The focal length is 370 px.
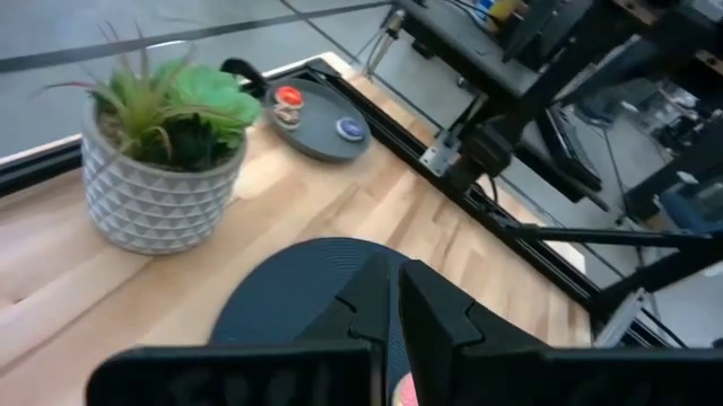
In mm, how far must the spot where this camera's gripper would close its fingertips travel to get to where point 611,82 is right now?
231

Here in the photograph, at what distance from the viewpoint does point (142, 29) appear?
75.93 inches

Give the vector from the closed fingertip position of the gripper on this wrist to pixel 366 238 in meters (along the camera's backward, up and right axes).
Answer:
(-0.423, -0.027, -0.007)

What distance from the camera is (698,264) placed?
58.8 cm

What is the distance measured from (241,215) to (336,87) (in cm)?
41.4

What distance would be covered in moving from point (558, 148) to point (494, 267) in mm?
514

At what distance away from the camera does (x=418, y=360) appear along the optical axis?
0.08m

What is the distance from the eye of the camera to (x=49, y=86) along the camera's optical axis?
54.87 inches

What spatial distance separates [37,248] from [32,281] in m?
0.03

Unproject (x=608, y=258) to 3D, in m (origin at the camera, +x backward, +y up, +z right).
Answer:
(-2.737, -0.393, 1.841)

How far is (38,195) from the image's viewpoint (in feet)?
1.15

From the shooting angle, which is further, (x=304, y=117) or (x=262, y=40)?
(x=262, y=40)

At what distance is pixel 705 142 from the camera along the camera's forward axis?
3.00 m

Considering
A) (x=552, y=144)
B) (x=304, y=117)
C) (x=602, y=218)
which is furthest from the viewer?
(x=602, y=218)

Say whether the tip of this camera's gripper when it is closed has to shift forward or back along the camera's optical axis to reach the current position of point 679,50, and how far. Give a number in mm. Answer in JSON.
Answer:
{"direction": "forward", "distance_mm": 117}

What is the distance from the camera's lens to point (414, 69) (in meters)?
3.40

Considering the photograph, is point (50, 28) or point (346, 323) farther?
point (50, 28)

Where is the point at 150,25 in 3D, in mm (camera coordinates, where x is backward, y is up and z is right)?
(-1980, 994, -1168)

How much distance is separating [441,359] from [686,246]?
73.4 centimetres

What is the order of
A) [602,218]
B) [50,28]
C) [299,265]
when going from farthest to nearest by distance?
1. [602,218]
2. [50,28]
3. [299,265]

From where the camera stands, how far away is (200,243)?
0.40 meters

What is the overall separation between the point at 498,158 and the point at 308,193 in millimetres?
330

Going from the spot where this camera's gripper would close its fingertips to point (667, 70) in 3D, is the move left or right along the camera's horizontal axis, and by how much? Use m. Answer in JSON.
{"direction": "right", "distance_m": 0.189}

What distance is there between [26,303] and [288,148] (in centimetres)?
36.2

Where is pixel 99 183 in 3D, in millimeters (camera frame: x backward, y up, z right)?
(-305, 20, -223)

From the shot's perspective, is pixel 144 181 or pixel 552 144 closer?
pixel 144 181

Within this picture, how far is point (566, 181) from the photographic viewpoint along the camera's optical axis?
3.179ft
